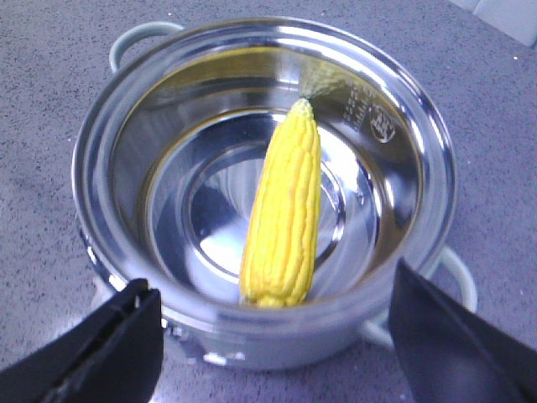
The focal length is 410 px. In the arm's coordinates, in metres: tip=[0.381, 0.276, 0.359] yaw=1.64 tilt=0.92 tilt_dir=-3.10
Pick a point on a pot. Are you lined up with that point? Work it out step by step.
Pot: pixel (174, 138)
Spot straight below the gripper: (264, 399)
Error right in the image ≈ -0.074 m
Error up in the image ≈ 0.182 m
Image right, in the arm's axes = (cos(yaw), sin(yaw)) = (cos(1.64), sin(1.64)) = (-0.069, 0.998)
Image up, in the arm's axes = (-sin(yaw), cos(yaw)) = (-0.998, -0.069)
Move = error right × image right + error up × image up = -0.074 × (-0.069, 0.998) + 0.182 × (-0.998, -0.069) = (-0.177, -0.086) m
Target = tip + move = (0.381, 0.276) + (-0.177, -0.086) = (0.204, 0.190) m
Distance to move = √((-0.177)² + (-0.086)²) = 0.197 m
Lined up (within 0.02 m)? 0.197 ≥ 0.02, so no
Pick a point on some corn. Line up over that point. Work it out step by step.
Corn: pixel (278, 255)
Spot straight below the gripper: (264, 399)
Error right in the image ≈ 0.008 m
Error up in the image ≈ 0.073 m
Image right, in the arm's axes = (cos(yaw), sin(yaw)) = (cos(1.64), sin(1.64)) = (-0.069, 0.998)
Image up, in the arm's axes = (-sin(yaw), cos(yaw)) = (-0.998, -0.069)
Move = error right × image right + error up × image up = 0.008 × (-0.069, 0.998) + 0.073 × (-0.998, -0.069) = (-0.073, 0.003) m
Target = tip + move = (0.381, 0.276) + (-0.073, 0.003) = (0.308, 0.279) m
Distance to move = √((-0.073)² + 0.003²) = 0.073 m
Lined up already (within 0.02 m)? 0.073 ≥ 0.02, so no
